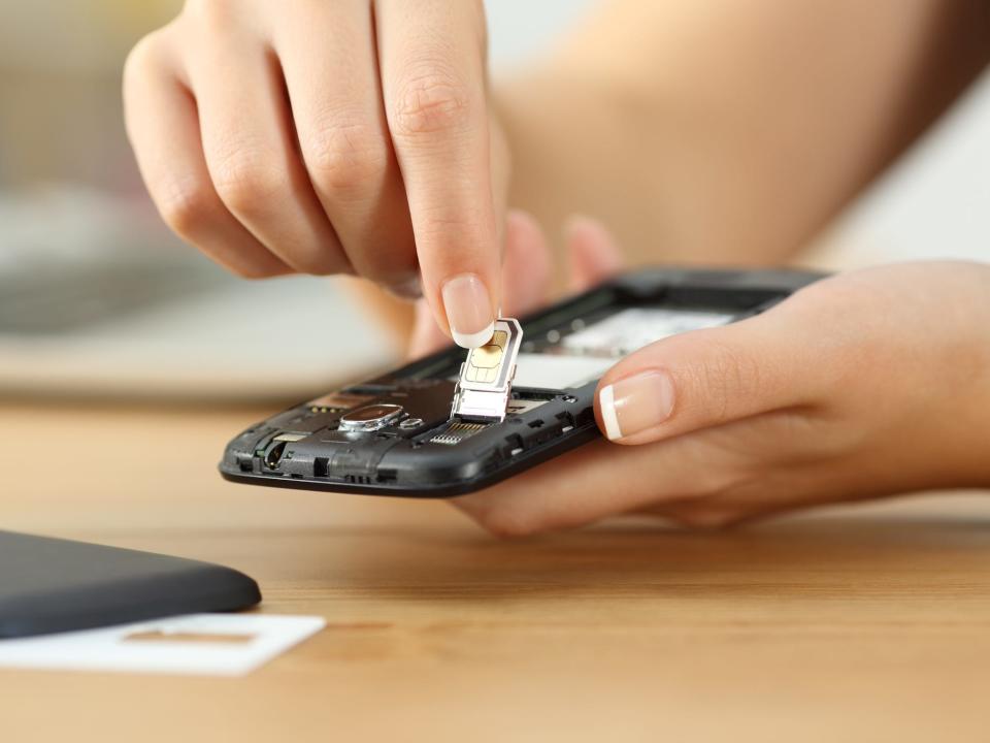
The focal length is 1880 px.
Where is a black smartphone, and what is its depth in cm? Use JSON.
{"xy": [537, 409], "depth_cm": 35.4}
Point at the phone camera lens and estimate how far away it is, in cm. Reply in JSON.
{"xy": [370, 417], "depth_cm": 35.3}
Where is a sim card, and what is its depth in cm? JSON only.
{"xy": [489, 375], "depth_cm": 35.9}
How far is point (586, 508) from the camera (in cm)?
37.9
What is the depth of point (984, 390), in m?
0.396
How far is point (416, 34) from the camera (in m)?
0.360
